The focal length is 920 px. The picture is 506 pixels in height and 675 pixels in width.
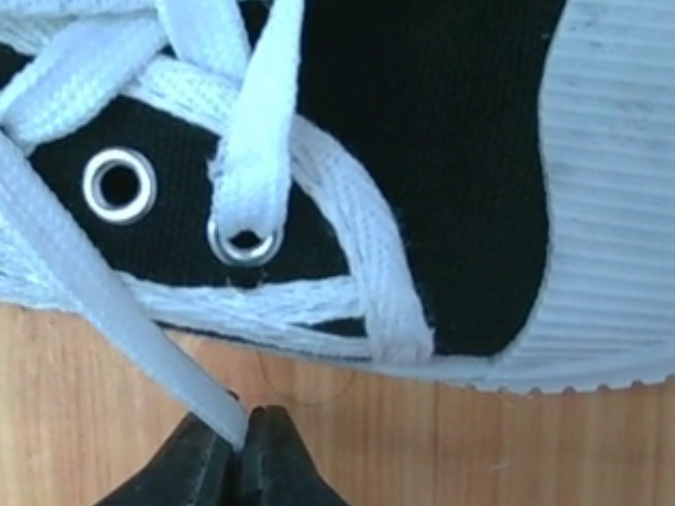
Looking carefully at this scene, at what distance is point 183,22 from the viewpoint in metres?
0.099

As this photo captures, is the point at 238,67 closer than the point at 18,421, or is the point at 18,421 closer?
the point at 238,67

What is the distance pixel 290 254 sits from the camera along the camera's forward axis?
107 mm

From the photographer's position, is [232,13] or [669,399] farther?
[669,399]

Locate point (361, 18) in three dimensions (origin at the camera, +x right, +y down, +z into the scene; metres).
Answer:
(0.002, -0.026, 0.106)

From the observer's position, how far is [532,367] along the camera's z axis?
119 millimetres

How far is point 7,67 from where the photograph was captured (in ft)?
0.321

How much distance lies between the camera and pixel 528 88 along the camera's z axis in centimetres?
11.0

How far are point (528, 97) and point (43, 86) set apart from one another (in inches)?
2.16

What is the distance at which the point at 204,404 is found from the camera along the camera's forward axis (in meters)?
0.122

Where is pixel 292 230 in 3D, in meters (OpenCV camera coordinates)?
(-0.005, -0.002, 0.106)

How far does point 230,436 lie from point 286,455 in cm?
1.2

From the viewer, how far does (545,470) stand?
0.162 m

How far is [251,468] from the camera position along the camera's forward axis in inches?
4.39

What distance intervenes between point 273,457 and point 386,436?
0.169ft

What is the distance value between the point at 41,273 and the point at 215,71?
30mm

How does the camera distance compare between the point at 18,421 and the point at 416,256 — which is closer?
the point at 416,256

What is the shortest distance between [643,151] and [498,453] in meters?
0.069

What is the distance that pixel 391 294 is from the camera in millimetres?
108

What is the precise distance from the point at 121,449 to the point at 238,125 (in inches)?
3.46

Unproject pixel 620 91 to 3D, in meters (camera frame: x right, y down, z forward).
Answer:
(0.033, -0.019, 0.111)
